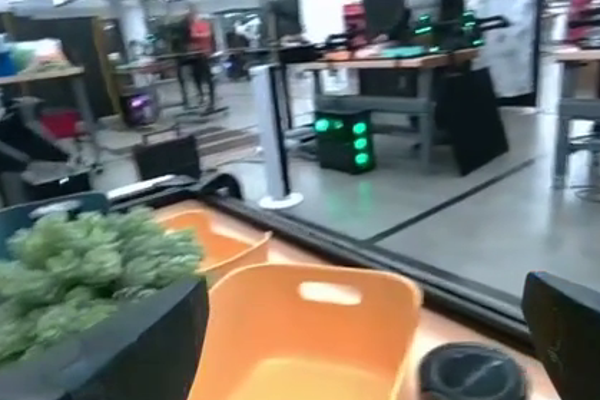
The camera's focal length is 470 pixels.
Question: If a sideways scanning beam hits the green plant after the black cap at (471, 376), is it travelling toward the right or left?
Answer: Left.

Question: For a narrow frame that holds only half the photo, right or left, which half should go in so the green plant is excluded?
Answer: Right.

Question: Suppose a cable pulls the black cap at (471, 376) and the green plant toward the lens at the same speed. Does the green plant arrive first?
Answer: No.

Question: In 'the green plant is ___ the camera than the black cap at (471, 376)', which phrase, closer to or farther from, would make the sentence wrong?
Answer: Closer to.

